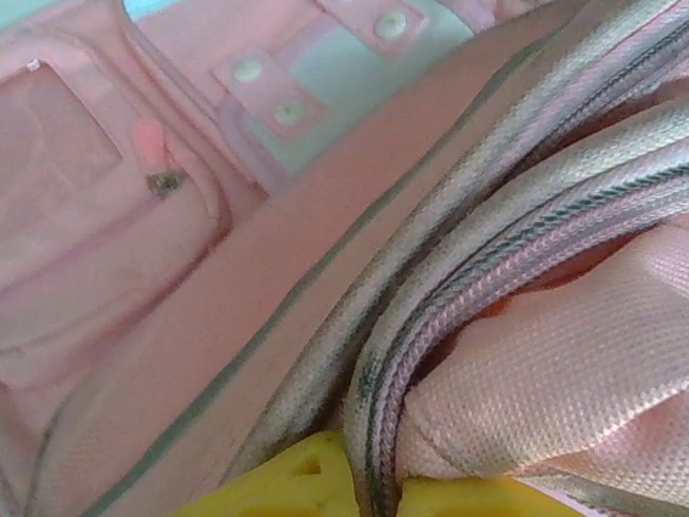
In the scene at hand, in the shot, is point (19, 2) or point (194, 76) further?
point (19, 2)

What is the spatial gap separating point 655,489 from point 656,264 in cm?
3.1

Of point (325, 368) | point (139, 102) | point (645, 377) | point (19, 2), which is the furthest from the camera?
point (19, 2)

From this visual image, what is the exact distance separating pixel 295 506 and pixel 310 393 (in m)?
0.023

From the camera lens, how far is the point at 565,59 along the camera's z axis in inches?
3.58

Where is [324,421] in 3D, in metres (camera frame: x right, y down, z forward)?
(-0.003, 0.027, 0.094)

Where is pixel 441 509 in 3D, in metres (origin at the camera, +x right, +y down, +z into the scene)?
(0.012, 0.031, 0.069)

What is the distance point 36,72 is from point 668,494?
29.8cm

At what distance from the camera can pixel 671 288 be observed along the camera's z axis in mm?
79

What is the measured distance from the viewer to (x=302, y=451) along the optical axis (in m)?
0.084

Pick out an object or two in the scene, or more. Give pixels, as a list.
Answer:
- bag (185, 251)

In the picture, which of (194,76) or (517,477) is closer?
(517,477)

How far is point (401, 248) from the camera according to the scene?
3.44 inches

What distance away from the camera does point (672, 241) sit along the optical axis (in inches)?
3.32

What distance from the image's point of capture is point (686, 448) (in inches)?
2.66

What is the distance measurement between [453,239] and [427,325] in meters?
0.014

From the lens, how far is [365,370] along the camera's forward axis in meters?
0.083

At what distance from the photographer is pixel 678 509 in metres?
0.071
